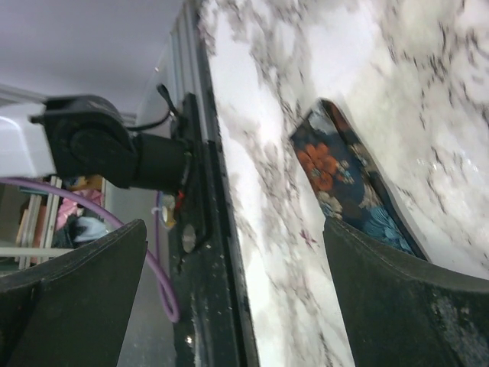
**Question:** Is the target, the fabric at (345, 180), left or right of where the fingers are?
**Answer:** Right.

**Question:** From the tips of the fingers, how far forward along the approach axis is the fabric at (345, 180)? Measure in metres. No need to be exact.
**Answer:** Something like 0.02 metres.

